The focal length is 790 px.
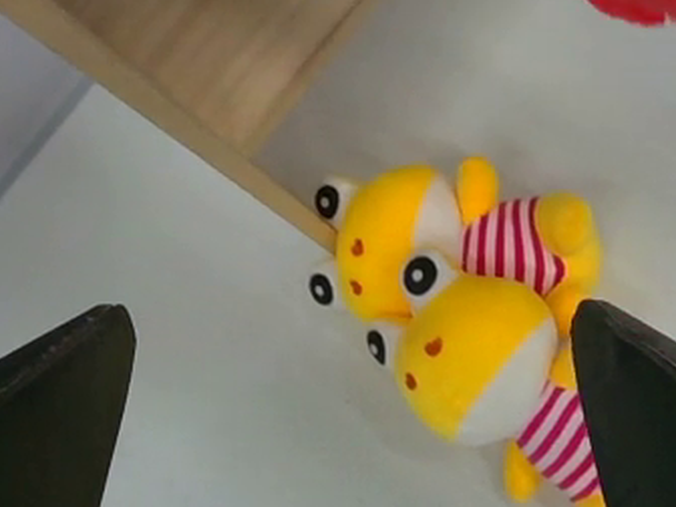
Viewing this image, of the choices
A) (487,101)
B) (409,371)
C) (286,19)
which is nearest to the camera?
(286,19)

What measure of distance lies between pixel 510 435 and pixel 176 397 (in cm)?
28.2

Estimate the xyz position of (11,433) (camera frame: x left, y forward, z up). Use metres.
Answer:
(0.041, 0.100, -0.023)

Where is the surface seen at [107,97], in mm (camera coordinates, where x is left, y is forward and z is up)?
(220, 747, 149)

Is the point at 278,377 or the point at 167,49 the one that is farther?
the point at 278,377

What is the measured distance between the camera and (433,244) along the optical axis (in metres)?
0.504

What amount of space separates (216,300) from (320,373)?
0.112 meters

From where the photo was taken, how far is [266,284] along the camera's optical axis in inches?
24.95

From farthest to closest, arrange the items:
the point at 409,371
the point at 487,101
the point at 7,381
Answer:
the point at 487,101 > the point at 409,371 > the point at 7,381

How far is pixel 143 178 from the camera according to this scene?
0.706m

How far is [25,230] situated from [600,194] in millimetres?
516

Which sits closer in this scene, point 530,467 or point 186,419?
point 530,467

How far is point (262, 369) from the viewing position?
61.7cm

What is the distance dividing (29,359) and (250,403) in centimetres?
51.1

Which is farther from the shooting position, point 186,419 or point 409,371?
point 186,419

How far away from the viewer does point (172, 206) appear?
0.687 metres

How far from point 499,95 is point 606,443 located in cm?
50.6

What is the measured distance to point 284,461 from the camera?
59.0cm

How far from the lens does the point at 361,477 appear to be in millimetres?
566

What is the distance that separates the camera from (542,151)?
1.906 ft

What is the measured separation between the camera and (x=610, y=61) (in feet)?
1.901

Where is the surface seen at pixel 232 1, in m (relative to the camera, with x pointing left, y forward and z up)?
(0.061, 0.446, 0.145)

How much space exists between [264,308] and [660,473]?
0.532 metres
